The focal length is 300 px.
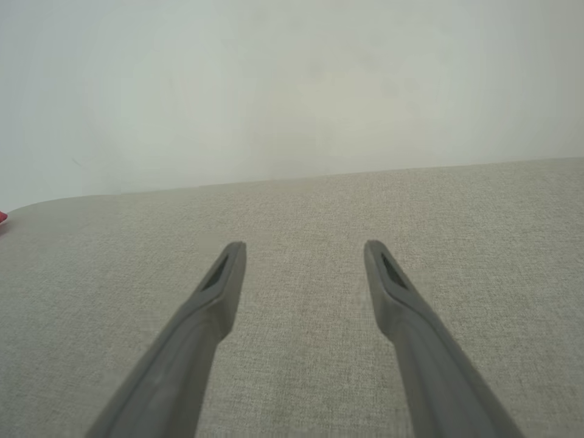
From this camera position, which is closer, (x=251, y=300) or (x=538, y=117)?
(x=251, y=300)

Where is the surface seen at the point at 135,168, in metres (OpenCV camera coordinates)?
(-0.315, -0.102, 0.628)

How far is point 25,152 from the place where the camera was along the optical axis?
0.689m

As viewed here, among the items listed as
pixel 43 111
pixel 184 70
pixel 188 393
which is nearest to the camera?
pixel 188 393

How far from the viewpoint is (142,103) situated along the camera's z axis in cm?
54.6

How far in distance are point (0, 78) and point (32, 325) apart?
0.639 meters

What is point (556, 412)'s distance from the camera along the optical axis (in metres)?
0.113

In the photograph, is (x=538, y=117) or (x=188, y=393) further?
(x=538, y=117)

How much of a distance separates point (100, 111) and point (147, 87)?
125 mm

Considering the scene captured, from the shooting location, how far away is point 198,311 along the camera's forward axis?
79mm

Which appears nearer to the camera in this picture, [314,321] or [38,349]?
[314,321]

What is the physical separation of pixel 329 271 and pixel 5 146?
85.5cm

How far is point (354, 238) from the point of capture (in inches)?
9.19

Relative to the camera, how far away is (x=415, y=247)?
20.9 cm

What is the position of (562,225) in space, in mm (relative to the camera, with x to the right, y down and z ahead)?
(197, 5, 199)

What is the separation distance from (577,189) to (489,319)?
18.2 centimetres

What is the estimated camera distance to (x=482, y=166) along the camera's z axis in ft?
1.033

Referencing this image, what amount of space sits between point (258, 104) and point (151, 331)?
0.391m

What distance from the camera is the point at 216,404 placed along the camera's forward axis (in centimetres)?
15.2

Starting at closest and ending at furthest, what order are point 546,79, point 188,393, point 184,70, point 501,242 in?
point 188,393
point 501,242
point 546,79
point 184,70

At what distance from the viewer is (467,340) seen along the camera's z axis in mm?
146

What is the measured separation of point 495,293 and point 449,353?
13.3cm

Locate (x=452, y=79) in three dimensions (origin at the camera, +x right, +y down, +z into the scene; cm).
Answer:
(22.4, -19.5, 39.7)
